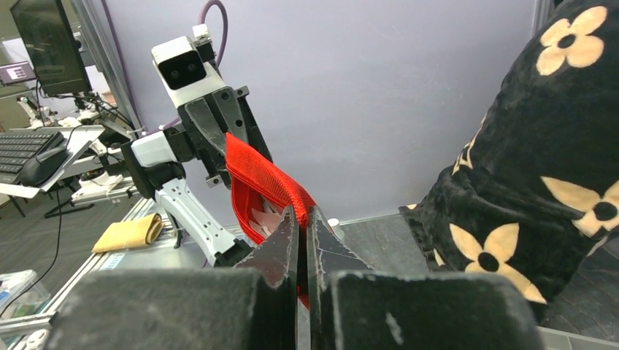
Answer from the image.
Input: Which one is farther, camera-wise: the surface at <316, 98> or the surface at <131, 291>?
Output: surface at <316, 98>
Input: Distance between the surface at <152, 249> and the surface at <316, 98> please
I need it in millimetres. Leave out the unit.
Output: 649
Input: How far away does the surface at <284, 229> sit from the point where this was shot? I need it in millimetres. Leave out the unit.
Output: 109
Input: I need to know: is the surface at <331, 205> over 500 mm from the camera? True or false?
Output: true
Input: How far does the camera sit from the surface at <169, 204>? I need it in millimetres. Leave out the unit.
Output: 641
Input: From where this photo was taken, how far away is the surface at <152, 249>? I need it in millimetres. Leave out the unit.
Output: 932
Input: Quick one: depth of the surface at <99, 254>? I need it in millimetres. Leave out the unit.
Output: 960
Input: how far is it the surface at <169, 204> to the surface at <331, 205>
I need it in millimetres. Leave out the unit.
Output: 468
